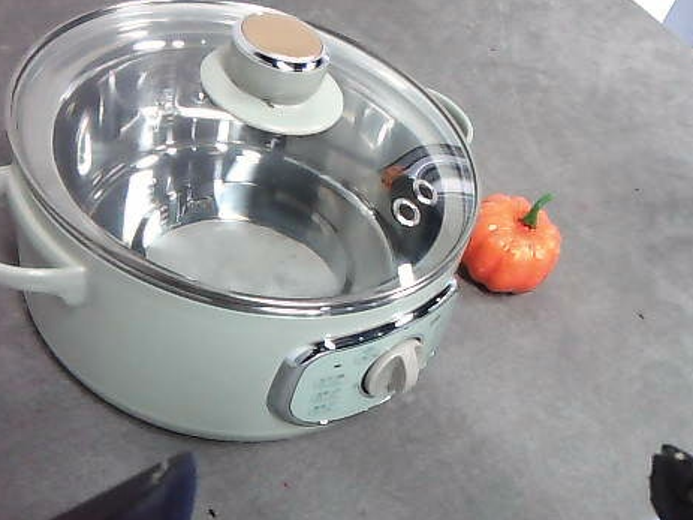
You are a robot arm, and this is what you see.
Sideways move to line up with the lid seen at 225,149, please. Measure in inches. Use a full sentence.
The off-center distance of the lid seen at 225,149 from the gripper centerline is 5.3 in left.

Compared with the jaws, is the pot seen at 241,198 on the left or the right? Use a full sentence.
To line up with the pot seen at 241,198, the gripper must shift left.

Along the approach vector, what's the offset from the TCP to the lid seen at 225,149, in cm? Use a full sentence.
Looking down the gripper's axis, the fingertips are behind the lid seen at 225,149 by 35.1 cm.

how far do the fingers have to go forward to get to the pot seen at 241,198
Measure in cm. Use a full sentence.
The approach depth from the fingertips to the pot seen at 241,198 is about 37.3 cm.

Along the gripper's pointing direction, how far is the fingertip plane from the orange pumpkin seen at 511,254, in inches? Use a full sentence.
The remaining forward travel before the fingers are even with the orange pumpkin seen at 511,254 is 15.6 in.

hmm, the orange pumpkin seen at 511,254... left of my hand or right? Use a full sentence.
Relative to my fingers, the orange pumpkin seen at 511,254 is on my right.

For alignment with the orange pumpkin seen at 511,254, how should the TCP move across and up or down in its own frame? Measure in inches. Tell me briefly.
The gripper should go 2.6 in right and 2.1 in down.

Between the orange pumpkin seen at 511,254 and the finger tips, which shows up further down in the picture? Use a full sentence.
In the picture, the finger tips appear further down.

